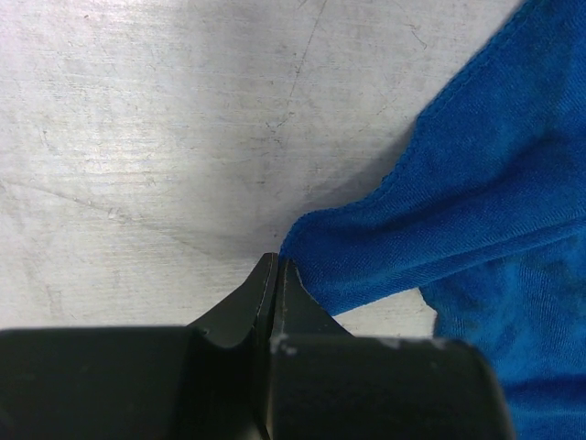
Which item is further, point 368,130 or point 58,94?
point 368,130

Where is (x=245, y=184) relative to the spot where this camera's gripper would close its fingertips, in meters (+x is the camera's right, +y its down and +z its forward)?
(-0.014, -0.033, -0.002)

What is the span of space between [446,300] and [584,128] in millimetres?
100

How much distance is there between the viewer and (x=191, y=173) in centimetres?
14.2

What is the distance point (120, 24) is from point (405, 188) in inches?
4.79

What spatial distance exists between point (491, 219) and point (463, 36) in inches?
2.94

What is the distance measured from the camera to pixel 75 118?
0.12 metres

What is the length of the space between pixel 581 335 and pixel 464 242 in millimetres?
132

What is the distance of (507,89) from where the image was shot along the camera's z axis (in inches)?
5.65

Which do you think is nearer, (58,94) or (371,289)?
(58,94)

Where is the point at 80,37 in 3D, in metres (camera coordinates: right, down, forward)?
(-0.068, -0.060, 0.114)

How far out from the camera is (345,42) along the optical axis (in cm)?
12.8

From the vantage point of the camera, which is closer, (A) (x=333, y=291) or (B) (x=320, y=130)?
(B) (x=320, y=130)

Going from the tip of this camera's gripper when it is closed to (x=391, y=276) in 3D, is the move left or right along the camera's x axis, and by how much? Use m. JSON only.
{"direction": "right", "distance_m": 0.052}

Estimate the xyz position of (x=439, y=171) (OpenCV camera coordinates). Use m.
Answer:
(0.063, -0.022, 0.154)

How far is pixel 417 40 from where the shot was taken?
13.1cm

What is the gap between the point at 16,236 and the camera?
0.14 meters

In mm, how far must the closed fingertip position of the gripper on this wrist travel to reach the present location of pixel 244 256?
22

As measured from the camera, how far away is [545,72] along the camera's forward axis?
0.14 metres

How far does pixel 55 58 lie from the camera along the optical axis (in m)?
0.12

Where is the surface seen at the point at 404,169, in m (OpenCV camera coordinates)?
(0.048, -0.023, 0.152)

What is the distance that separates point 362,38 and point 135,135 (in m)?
0.09

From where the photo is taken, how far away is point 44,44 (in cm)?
11.3

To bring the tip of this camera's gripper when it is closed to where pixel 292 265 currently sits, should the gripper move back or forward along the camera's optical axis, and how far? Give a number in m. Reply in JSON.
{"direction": "back", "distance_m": 0.019}

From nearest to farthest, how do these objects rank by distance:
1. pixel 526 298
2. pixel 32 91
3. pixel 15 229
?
pixel 32 91
pixel 15 229
pixel 526 298

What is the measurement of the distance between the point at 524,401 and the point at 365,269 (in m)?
0.18

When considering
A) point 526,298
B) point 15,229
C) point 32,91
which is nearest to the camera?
point 32,91
